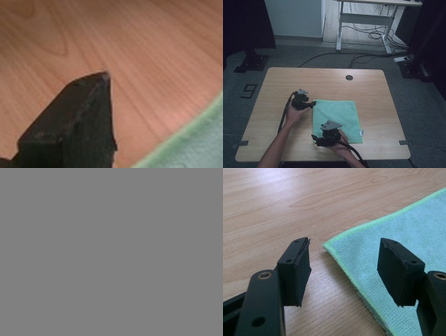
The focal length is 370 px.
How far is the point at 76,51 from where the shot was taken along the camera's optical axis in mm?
194

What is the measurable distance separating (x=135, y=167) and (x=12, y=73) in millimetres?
84

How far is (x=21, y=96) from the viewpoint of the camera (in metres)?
0.186

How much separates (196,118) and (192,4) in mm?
72

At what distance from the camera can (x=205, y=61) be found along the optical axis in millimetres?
171

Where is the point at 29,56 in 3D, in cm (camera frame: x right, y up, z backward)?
(-4.0, 1.4, -20.0)

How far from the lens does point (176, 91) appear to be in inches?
6.50

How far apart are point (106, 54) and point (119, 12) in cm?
3.0

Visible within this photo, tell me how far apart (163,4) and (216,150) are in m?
0.092

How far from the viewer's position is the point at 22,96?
185mm

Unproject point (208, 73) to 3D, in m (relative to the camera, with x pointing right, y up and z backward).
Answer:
(0.046, 0.005, -0.166)

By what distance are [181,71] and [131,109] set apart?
0.030 meters

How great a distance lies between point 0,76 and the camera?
19.6 cm

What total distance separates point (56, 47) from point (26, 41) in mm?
19

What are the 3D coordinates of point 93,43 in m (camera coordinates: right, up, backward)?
(-0.009, 0.021, -0.195)

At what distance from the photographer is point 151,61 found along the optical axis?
17.9cm

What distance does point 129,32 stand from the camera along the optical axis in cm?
19.4

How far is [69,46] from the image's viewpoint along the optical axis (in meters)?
0.198
